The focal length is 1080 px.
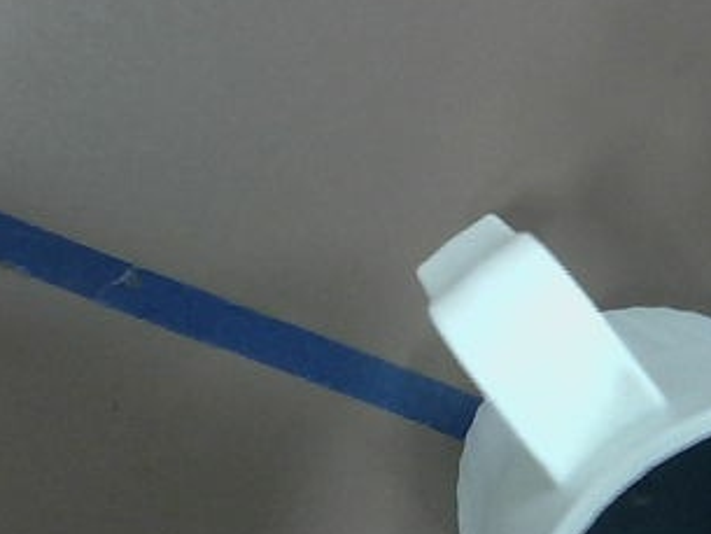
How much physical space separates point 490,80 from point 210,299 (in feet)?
0.239

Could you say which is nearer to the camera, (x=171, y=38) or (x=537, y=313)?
(x=537, y=313)

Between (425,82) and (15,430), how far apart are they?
110mm

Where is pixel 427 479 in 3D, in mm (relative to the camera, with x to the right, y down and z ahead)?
(16, 46, 233)

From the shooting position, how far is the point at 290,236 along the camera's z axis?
223 mm

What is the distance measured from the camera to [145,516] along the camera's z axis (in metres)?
0.230

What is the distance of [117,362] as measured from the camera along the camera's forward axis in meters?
0.225

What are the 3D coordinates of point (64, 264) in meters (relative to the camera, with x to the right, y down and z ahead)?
(-0.058, -0.001, 0.221)

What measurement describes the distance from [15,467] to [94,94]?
7.8cm

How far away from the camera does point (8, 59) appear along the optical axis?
0.214 metres

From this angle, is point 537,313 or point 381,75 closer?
point 537,313

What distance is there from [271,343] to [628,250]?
0.255 feet

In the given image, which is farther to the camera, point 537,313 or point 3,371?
point 3,371

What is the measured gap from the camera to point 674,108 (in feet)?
0.732

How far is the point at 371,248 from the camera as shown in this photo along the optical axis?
22.4 cm

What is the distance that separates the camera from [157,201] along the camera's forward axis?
220 mm

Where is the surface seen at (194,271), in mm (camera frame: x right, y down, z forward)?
(-33, 1, 223)

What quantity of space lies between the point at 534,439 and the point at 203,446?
0.342 feet

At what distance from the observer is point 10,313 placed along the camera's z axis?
0.728 feet

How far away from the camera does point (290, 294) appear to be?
0.225 meters

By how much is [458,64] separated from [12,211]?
3.70 inches
